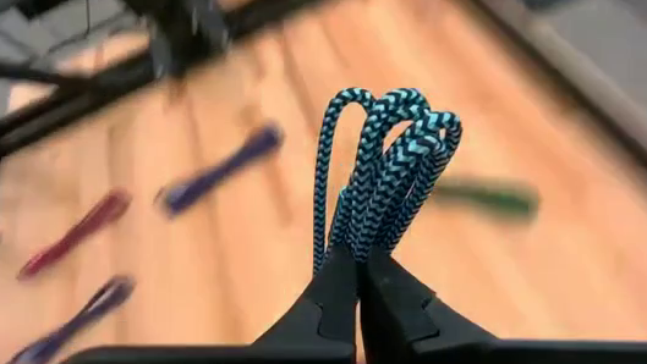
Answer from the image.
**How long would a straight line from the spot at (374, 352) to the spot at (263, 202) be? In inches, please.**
14.6 in.

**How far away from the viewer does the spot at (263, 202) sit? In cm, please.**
44.5 cm.

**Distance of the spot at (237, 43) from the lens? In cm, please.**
60.3 cm.

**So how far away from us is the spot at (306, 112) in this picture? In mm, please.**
495 mm.

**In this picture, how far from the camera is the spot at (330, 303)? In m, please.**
0.070 m.

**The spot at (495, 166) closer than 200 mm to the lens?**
No.

